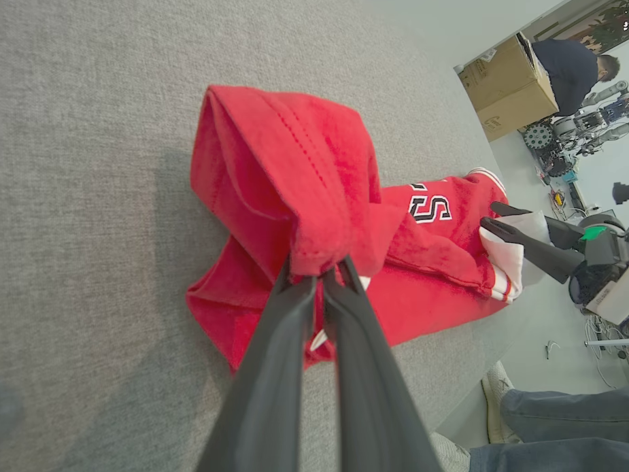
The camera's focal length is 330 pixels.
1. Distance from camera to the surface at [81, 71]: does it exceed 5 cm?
Yes
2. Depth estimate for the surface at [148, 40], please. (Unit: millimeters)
Roughly 148 mm
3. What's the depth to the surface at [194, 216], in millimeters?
Roughly 142 mm
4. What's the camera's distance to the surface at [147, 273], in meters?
Roughly 0.124 m
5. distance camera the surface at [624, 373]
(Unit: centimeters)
Roughly 210.2 cm
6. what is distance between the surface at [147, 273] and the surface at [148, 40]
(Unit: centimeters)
Roughly 10.9 cm
